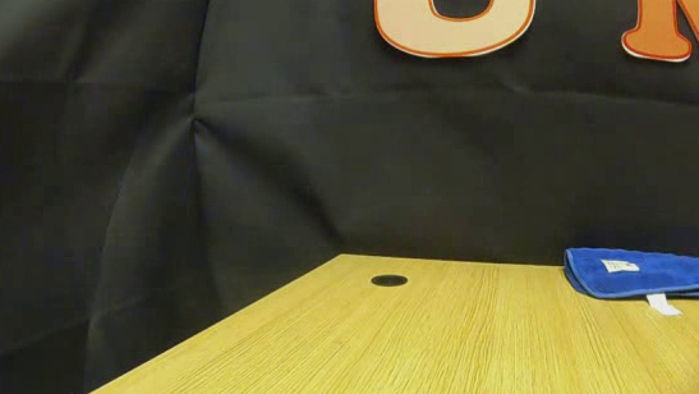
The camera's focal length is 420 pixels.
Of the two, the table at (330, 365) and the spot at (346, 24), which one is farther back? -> The spot at (346, 24).
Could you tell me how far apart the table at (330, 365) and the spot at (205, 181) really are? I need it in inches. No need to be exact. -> 20in.
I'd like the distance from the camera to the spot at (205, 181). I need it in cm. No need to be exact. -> 76cm.
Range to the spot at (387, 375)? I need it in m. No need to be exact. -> 0.35m.
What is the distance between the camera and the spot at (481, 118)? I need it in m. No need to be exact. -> 0.64m.
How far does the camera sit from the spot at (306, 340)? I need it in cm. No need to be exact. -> 43cm.
